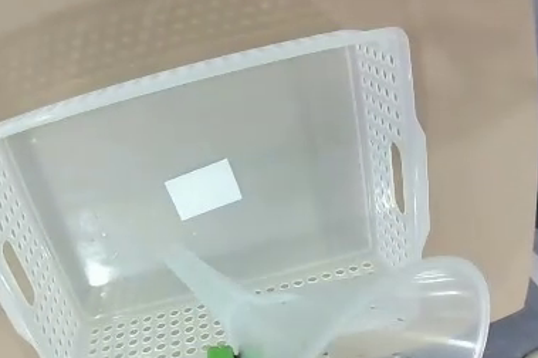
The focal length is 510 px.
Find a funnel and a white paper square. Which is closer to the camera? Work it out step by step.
Funnel: at (374, 354), depth ≈ 16.1 cm
White paper square: at (207, 188), depth ≈ 38.8 cm
Comparison: 16.1 < 38.8
Closer: funnel
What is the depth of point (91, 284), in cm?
42.5
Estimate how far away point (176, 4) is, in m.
0.32
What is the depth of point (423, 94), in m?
0.36
